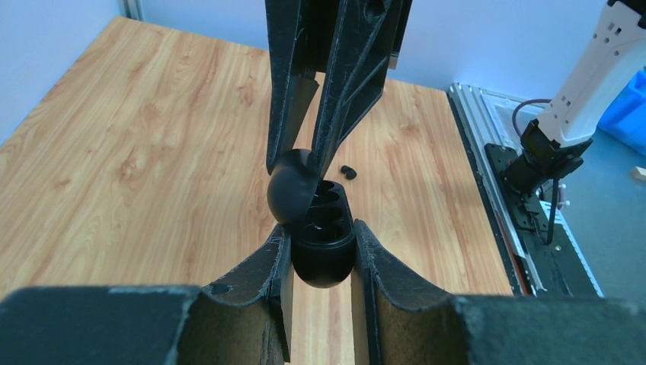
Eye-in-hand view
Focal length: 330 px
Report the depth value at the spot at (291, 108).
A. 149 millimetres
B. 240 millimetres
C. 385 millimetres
A
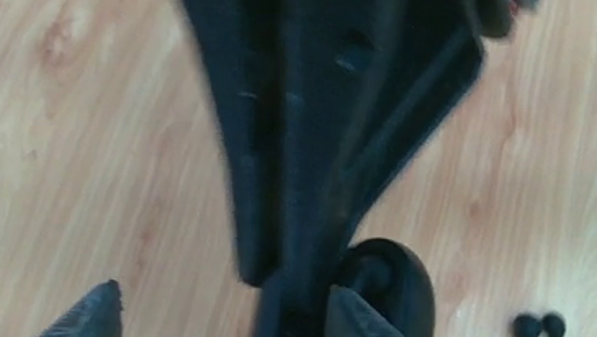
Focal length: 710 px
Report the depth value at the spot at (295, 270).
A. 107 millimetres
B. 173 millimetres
B
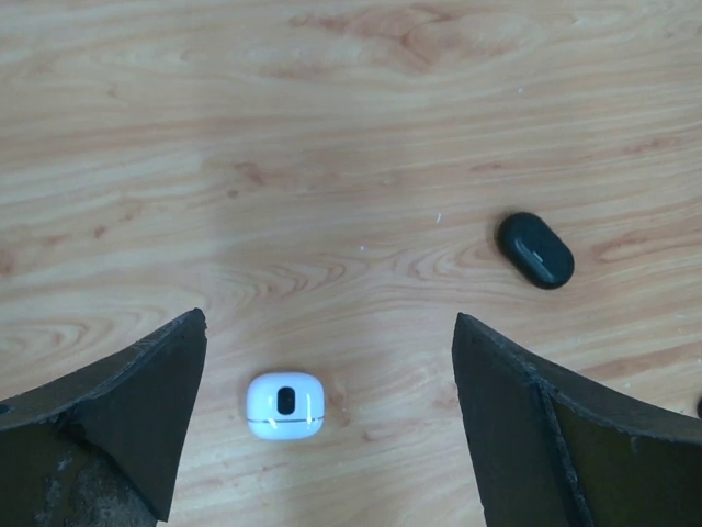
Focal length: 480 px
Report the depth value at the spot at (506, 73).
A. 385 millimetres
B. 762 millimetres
A
